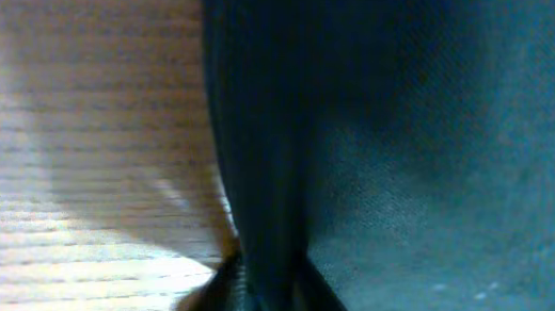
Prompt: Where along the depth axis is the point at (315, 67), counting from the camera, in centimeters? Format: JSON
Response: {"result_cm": 7.2}

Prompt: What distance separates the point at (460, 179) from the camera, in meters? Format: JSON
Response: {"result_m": 0.093}

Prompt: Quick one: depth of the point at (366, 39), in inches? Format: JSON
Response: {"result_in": 2.8}

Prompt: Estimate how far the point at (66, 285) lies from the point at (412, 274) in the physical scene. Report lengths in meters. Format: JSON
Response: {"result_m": 0.101}

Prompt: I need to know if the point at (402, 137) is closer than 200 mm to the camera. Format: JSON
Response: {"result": true}

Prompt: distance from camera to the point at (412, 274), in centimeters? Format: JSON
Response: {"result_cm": 10.9}

